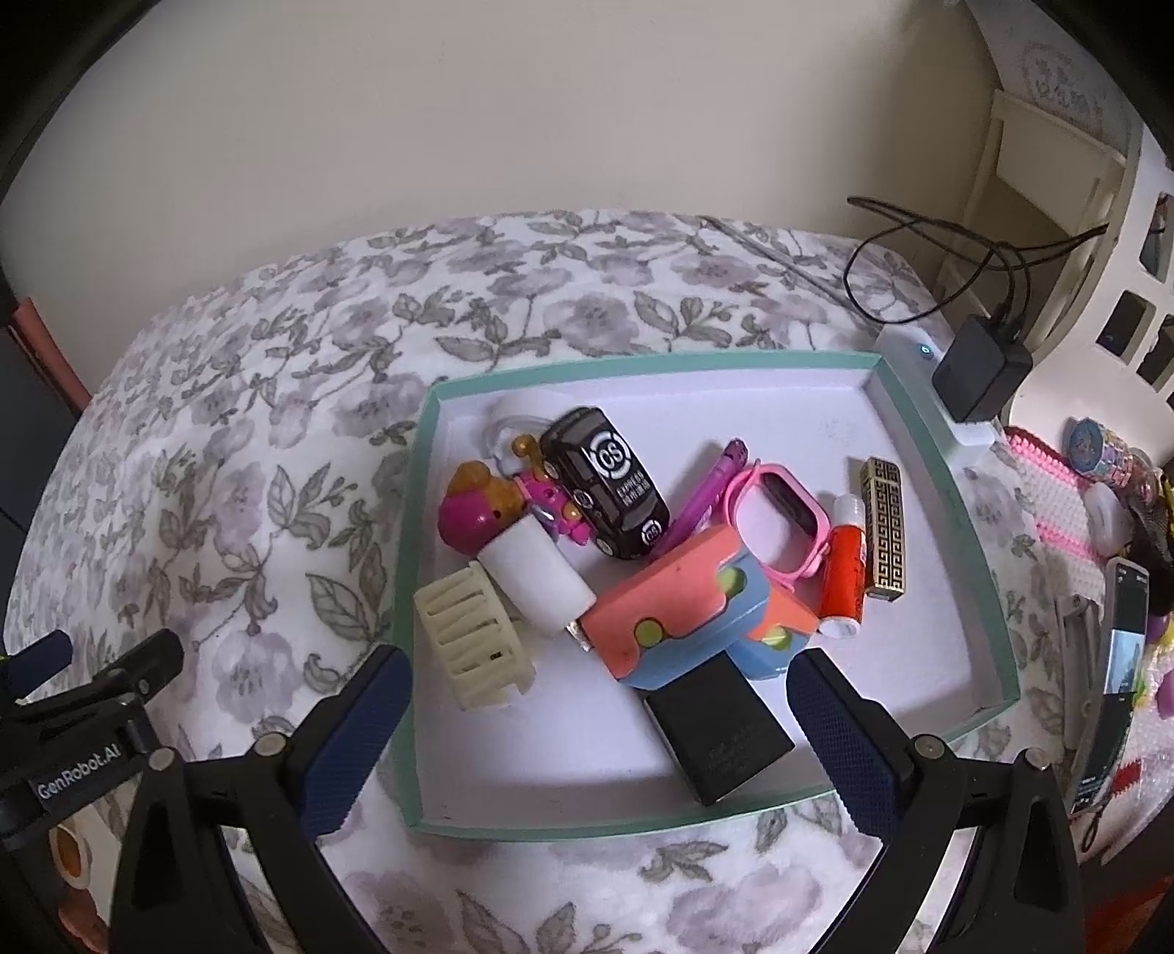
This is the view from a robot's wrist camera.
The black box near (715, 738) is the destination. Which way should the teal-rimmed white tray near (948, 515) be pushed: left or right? left
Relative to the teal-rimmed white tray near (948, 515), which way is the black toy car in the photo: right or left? left
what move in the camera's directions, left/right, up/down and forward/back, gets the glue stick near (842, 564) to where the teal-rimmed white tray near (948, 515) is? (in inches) right 3.6 inches, then up 0.9 inches, then forward 0.7 inches
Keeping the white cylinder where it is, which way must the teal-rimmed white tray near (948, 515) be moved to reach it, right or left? left
